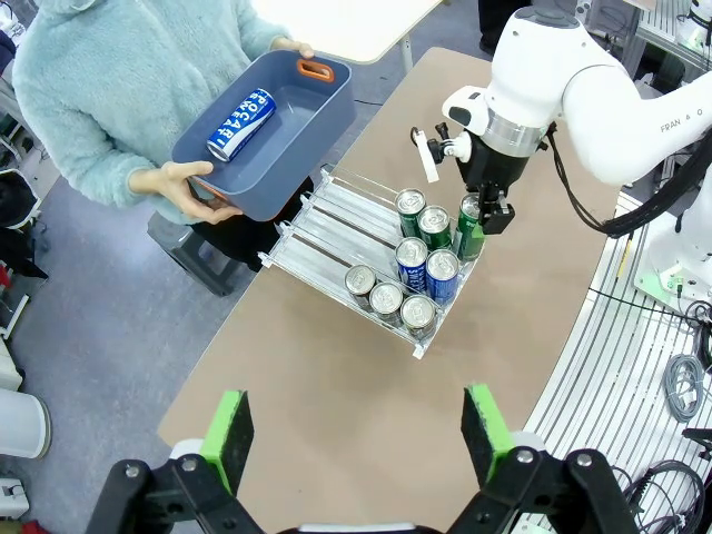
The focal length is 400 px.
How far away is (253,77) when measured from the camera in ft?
2.134

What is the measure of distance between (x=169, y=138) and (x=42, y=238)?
2563 mm

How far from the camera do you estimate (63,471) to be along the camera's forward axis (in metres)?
1.602

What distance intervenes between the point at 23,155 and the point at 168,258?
8.835ft

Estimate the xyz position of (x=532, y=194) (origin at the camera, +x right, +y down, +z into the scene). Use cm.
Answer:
(36.3, -15.8, 76.9)

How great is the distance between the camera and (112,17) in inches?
18.28

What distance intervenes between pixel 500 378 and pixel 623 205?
59.9 centimetres

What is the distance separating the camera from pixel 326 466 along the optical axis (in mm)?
653

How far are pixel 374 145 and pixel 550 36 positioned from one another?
0.590 meters

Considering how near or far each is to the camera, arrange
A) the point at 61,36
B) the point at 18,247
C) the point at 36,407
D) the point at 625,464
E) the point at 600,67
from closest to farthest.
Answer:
the point at 600,67 < the point at 61,36 < the point at 625,464 < the point at 36,407 < the point at 18,247

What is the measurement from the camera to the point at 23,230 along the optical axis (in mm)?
2009

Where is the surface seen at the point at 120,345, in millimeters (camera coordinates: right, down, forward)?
(-1247, 396, 1834)

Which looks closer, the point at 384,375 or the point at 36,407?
the point at 384,375

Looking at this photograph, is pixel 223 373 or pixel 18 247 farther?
pixel 18 247

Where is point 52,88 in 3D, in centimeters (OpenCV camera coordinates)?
(-49.2, -29.4, 46.3)

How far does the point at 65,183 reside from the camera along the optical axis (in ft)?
8.166

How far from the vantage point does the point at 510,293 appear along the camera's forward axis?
27.80 inches

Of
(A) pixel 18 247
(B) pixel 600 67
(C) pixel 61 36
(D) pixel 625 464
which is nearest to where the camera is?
(B) pixel 600 67

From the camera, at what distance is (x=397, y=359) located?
702 mm

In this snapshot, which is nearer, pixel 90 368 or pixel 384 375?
pixel 384 375

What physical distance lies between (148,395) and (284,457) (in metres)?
1.389

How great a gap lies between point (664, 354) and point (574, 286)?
334 mm

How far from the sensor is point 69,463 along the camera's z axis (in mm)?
1615
